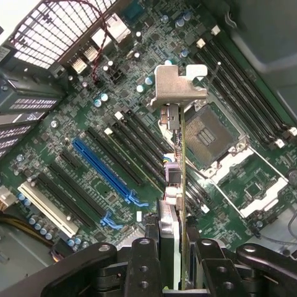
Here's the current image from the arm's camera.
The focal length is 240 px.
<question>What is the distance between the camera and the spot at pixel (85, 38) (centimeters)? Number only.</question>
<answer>24</answer>
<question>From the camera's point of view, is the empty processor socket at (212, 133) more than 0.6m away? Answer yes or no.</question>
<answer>No.</answer>
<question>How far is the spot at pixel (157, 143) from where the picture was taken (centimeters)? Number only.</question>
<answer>29</answer>
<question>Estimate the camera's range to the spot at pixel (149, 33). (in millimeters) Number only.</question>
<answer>269</answer>
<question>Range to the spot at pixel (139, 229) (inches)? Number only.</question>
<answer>12</answer>
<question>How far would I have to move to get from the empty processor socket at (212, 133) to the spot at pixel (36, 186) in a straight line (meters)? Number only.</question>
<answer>0.22</answer>
